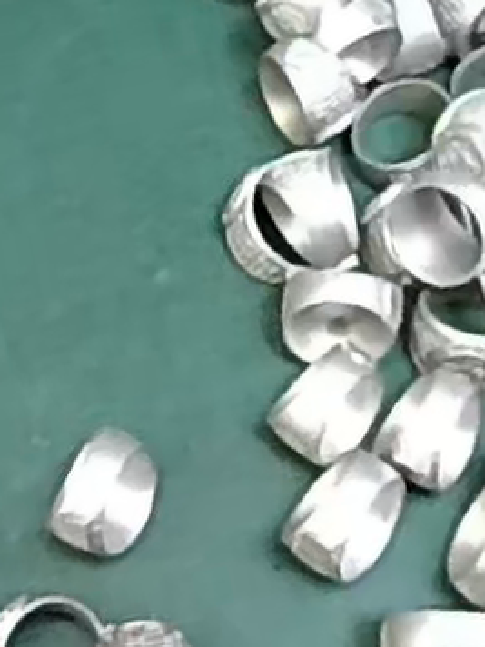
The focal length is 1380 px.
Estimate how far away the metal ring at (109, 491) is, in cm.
28.6
